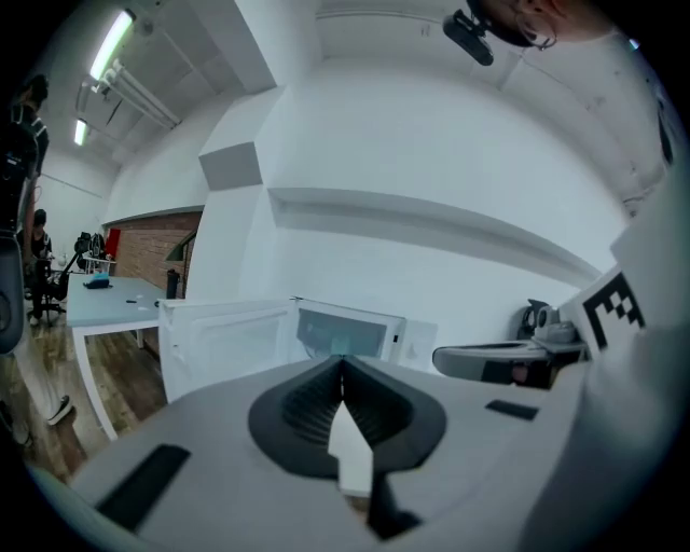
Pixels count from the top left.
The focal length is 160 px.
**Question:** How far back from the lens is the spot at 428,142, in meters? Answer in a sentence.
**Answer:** From the lens, the spot at 428,142 is about 0.609 meters away.

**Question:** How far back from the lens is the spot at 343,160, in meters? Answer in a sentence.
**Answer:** From the lens, the spot at 343,160 is about 0.650 meters away.

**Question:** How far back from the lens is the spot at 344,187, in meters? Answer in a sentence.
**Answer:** From the lens, the spot at 344,187 is about 0.641 meters away.

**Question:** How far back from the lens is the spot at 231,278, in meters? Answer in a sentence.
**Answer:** From the lens, the spot at 231,278 is about 0.643 meters away.

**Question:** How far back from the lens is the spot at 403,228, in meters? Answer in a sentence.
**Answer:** From the lens, the spot at 403,228 is about 0.762 meters away.

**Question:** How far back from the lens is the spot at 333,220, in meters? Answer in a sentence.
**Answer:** From the lens, the spot at 333,220 is about 0.802 meters away.

